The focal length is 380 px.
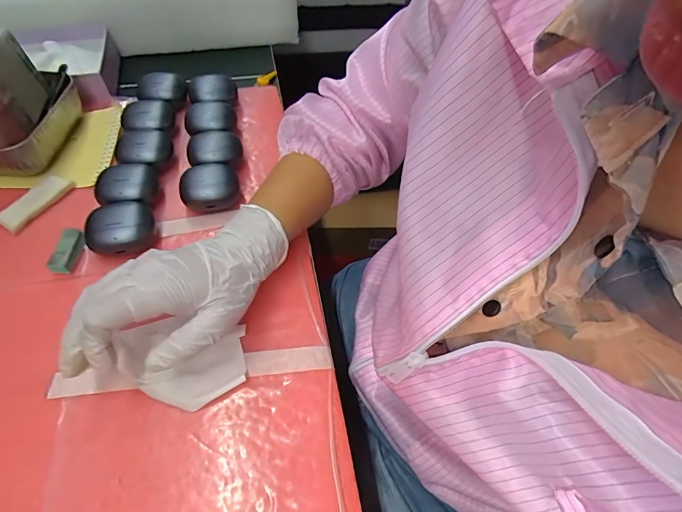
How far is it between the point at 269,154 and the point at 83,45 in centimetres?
31.9

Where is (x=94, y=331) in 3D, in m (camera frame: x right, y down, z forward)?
(-0.150, 0.046, 0.234)

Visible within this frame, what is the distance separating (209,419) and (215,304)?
88 mm

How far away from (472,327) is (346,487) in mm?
144

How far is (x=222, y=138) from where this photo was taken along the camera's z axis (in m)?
0.41

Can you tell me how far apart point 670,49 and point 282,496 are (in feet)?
0.95

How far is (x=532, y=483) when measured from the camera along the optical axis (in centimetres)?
19.1

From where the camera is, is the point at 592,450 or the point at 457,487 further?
the point at 457,487

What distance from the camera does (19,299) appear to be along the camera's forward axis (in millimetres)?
327

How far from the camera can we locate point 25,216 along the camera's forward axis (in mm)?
364

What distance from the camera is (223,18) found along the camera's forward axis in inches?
21.39

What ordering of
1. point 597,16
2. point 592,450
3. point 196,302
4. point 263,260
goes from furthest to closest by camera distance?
point 263,260 > point 196,302 > point 592,450 > point 597,16

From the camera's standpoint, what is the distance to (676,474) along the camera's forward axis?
0.13 m

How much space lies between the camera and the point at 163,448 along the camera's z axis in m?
0.27

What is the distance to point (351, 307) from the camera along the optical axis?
48.3cm

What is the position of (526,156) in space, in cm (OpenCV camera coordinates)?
(10.2, -5.5, 21.2)

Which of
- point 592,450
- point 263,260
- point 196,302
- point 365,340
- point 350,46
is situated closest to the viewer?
point 592,450

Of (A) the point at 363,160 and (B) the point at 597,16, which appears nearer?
(B) the point at 597,16

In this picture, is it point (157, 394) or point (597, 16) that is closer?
point (597, 16)

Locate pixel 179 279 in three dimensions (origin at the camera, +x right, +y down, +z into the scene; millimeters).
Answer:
(-108, 16, 258)

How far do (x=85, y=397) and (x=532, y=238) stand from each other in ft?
1.06

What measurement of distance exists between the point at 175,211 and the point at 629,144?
1.206ft

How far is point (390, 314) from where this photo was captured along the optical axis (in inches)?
11.29
